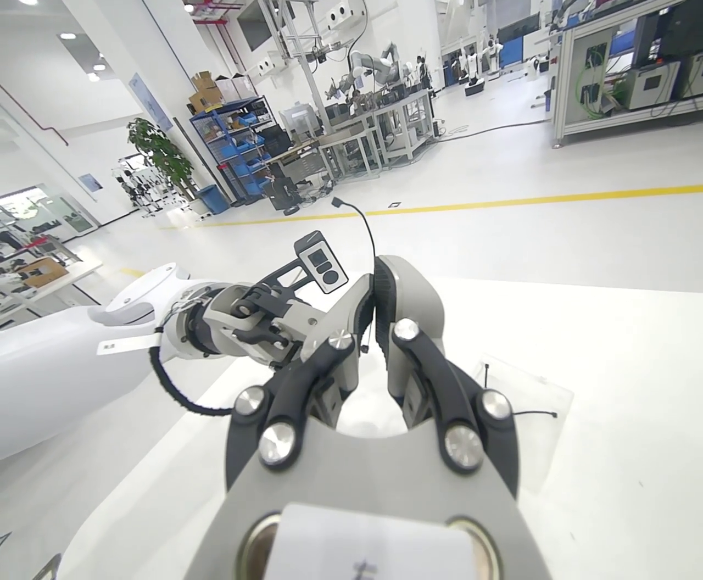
1. Give me the depth of the spot at [491, 160]. No need to be exact. Tell me briefly.
It's roughly 281 cm from the lens.
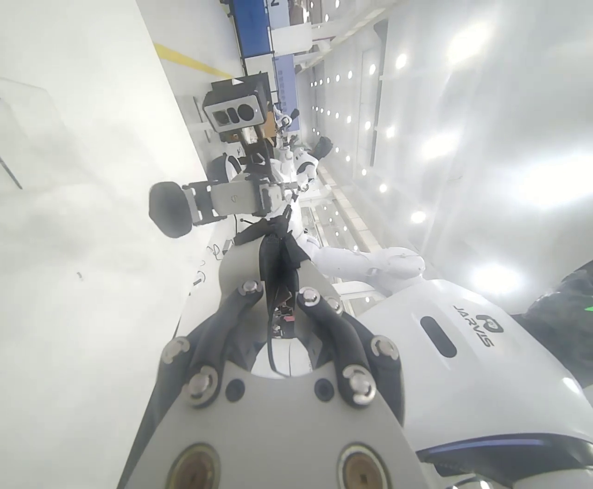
2. Give me the depth of the spot at [365, 272]. No need to be exact. Tell me briefly.
It's roughly 56 cm from the lens.
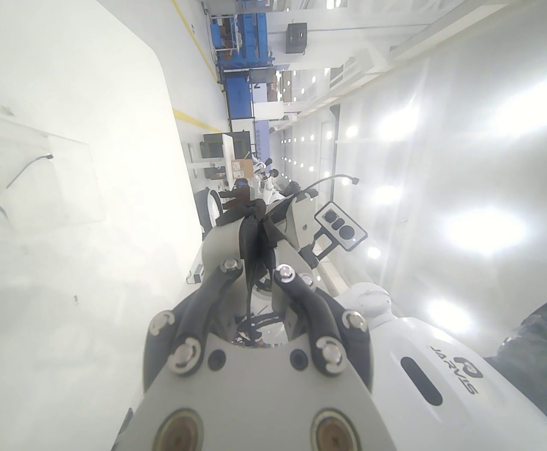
3. Give me the depth of the spot at [326, 41]. No need to be exact. Tell me briefly.
It's roughly 451 cm from the lens.
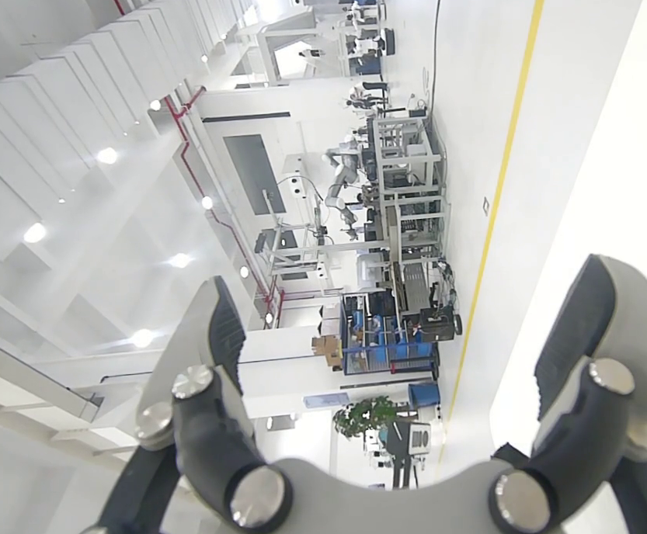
4. Give me the depth of the spot at [450, 311]. No need to be exact. Tell me briefly.
It's roughly 397 cm from the lens.
